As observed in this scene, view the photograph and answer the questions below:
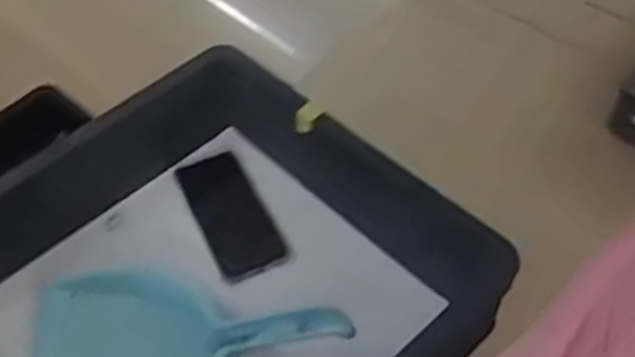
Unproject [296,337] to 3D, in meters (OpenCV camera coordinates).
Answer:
(-0.019, 0.140, 0.687)

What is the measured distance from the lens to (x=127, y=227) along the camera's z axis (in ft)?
2.631

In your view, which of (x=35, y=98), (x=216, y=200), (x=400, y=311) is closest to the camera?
(x=400, y=311)

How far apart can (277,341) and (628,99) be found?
946 millimetres

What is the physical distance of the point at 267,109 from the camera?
81.4cm

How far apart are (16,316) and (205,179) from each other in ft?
0.790

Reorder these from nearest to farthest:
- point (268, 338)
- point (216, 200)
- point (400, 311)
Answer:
point (268, 338) < point (400, 311) < point (216, 200)

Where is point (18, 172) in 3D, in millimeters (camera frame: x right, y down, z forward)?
(-302, -6, 754)

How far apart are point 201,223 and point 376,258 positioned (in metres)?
0.193

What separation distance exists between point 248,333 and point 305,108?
22.9 centimetres

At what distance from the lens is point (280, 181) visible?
0.863 metres

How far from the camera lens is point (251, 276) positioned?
78.4cm

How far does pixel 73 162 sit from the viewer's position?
76.6 cm

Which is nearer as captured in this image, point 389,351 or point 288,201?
point 389,351

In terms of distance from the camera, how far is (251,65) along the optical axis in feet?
2.636

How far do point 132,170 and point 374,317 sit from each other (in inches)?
11.63

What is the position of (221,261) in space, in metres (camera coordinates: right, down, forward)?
(-0.102, 0.088, 0.807)

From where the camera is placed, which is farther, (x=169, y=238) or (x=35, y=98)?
(x=35, y=98)

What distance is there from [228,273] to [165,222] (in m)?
0.090

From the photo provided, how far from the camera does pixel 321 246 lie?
0.810 meters

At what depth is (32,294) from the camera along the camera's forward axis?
2.461 feet

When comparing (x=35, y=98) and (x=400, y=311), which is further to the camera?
(x=35, y=98)

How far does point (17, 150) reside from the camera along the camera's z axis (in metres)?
1.260
